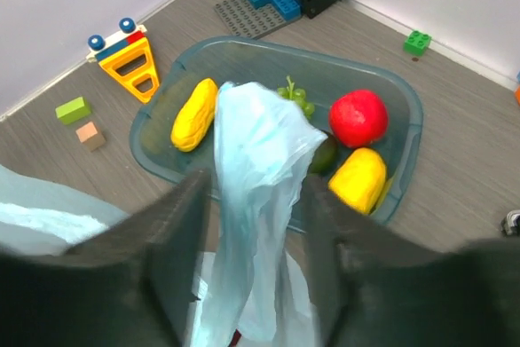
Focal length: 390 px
1. Which side should I shove the red fruit at (358,118) from, right or left, so it slides out of the frame across the more distant side edge?
right
2. Which would be the incorrect pick if the instruction was 'take the one on the left in this view', the red fruit at (358,118) or the yellow fruit at (193,121)?
the red fruit
